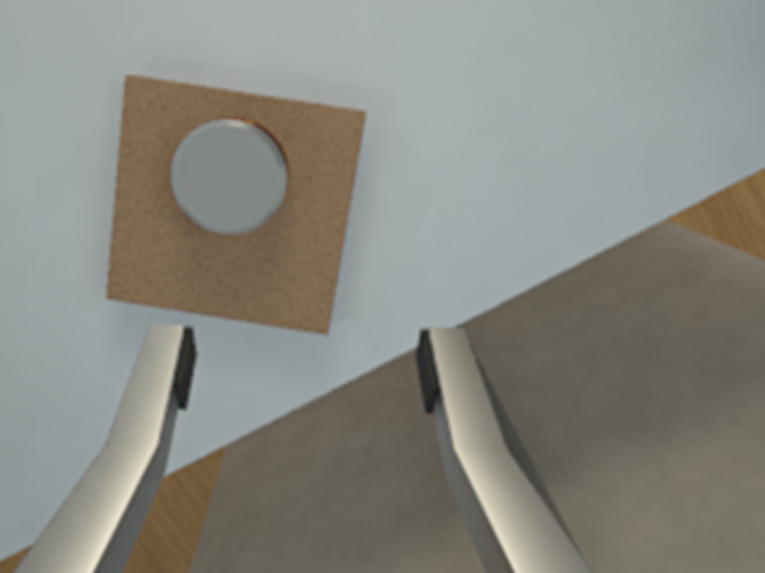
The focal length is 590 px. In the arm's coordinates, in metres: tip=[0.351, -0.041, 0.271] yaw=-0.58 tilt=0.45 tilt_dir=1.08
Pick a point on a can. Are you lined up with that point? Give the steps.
Can: at (230, 174)
Going straight down, the gripper lands at: (324, 157)
Offset right in the image ≈ -0.068 m
Offset up in the image ≈ -0.009 m
Image right, in the arm's axes = (cos(yaw), sin(yaw)) = (cos(-0.58), sin(-0.58)) = (0.836, -0.548)
Image up, in the arm's axes = (-sin(yaw), cos(yaw)) = (0.548, 0.836)
Move = offset right × image right + offset up × image up = -0.068 × (0.836, -0.548) + (-0.009) × (0.548, 0.836) = (-0.062, 0.030) m
Target = tip + move = (0.351, -0.041) + (-0.062, 0.030) = (0.289, -0.011) m
Distance to move = √((-0.062)² + 0.030²) = 0.069 m
Lined up (within 0.02 m)? 0.069 ≥ 0.02, so no
